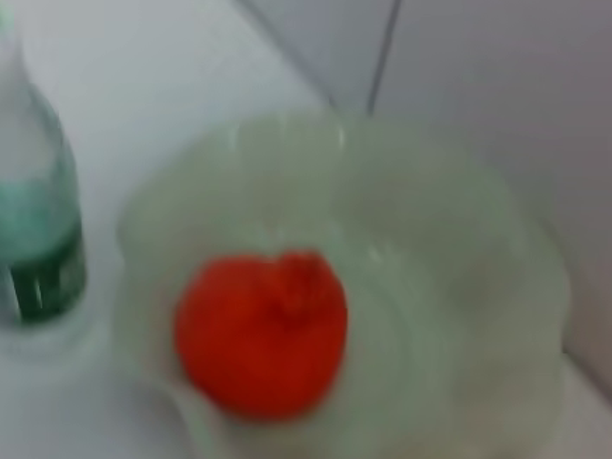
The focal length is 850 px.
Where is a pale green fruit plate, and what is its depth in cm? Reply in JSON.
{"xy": [476, 256], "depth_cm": 44.3}
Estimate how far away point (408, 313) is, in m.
0.458
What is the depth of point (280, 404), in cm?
39.2
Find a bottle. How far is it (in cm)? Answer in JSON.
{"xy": [13, 220], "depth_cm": 36.2}
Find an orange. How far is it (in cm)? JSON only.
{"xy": [263, 332], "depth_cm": 38.7}
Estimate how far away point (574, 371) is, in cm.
44.5
